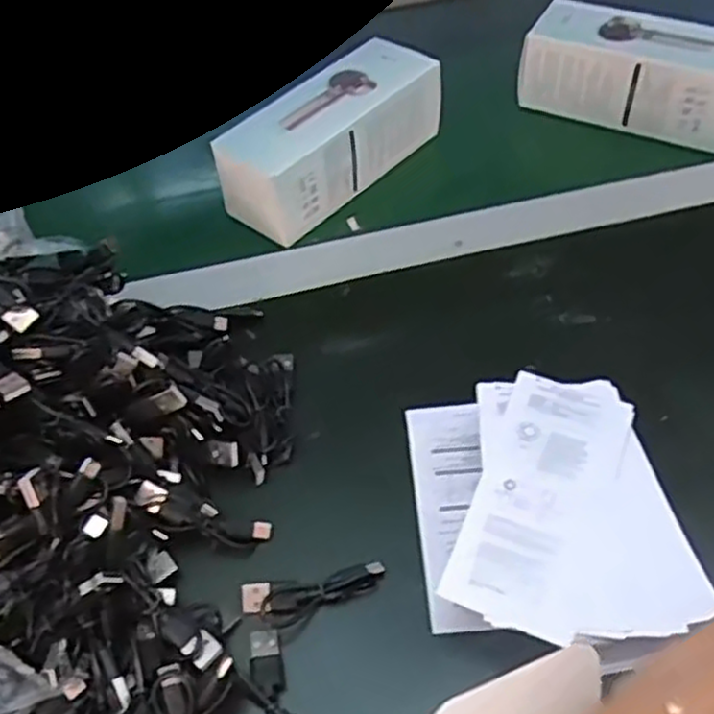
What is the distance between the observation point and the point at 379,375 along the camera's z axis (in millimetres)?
420

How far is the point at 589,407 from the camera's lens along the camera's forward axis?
0.357 m

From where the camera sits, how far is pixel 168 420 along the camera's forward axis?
0.377 metres

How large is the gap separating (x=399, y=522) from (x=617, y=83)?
0.356 m

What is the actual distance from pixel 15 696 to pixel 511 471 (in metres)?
0.226

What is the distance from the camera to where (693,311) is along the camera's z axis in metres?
0.444

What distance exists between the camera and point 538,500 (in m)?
0.332

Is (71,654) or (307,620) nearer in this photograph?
(71,654)

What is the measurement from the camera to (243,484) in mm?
384

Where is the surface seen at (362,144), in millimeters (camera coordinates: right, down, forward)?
(4, -141, 501)

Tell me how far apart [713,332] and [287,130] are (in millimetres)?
287

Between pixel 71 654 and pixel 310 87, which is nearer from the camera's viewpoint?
pixel 71 654

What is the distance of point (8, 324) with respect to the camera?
1.191 ft

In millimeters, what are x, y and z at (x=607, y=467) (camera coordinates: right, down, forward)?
(113, 50, 338)

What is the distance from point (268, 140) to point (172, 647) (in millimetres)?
306

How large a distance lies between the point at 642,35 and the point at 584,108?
0.194 ft

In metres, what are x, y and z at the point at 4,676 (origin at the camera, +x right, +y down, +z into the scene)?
(-0.140, 0.127, 0.299)

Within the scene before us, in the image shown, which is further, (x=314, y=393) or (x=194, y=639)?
(x=314, y=393)

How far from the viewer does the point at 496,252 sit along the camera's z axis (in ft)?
1.551

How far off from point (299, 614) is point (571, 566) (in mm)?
123

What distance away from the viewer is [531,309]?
443mm

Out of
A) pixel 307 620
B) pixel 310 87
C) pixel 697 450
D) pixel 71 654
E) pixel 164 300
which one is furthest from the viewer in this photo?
pixel 310 87

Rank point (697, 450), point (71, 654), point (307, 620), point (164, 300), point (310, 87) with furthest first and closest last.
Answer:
1. point (310, 87)
2. point (164, 300)
3. point (697, 450)
4. point (307, 620)
5. point (71, 654)
